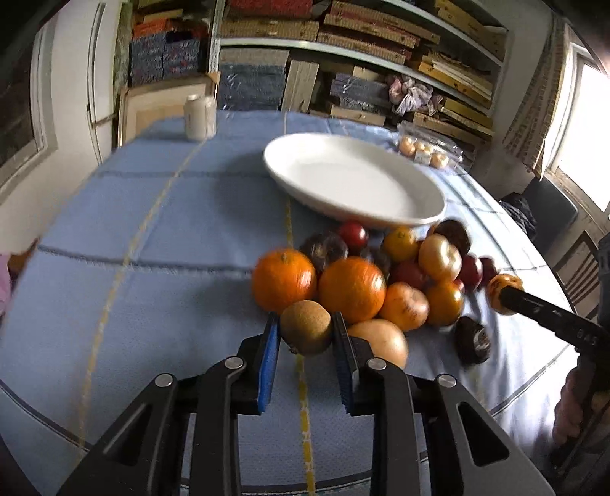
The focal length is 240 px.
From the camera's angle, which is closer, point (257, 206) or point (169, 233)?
point (169, 233)

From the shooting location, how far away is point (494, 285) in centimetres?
15.8

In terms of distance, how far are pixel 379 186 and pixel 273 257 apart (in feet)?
0.784

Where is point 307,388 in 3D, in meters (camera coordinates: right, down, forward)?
(0.001, 0.082, 0.134)

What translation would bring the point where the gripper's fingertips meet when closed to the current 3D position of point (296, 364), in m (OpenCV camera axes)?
(-0.006, 0.035, 0.015)

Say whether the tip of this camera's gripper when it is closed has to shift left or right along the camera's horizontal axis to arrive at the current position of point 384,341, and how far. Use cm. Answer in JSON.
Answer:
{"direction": "right", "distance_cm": 4.7}

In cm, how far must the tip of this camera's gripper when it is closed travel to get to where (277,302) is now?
2.6

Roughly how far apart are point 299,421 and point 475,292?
22.8 centimetres

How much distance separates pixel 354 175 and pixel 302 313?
0.284m

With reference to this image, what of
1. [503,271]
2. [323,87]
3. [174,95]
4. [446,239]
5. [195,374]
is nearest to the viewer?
[195,374]

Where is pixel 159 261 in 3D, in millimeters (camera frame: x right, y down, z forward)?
(-131, 2, 181)

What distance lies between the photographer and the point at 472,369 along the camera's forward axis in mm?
151

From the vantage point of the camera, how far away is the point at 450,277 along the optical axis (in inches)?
6.99

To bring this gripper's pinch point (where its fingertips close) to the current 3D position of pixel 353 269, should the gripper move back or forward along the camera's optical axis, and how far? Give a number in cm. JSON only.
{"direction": "forward", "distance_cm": 2.2}

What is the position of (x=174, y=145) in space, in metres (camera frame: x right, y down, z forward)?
(-0.246, -0.213, 0.350)

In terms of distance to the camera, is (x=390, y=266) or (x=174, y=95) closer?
(x=390, y=266)

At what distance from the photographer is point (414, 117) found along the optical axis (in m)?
1.092

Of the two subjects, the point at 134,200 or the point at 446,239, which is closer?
the point at 446,239

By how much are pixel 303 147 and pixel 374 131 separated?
0.377 m

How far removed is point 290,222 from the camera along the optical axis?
24.5cm

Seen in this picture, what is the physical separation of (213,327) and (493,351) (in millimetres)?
256

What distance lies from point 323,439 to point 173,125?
25.04 inches

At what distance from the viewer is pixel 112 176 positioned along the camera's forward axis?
250mm

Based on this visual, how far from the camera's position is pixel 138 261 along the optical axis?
0.176 m

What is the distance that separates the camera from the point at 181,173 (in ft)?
0.930

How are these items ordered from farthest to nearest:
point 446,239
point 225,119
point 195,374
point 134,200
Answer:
1. point 225,119
2. point 134,200
3. point 446,239
4. point 195,374

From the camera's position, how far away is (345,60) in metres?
1.016
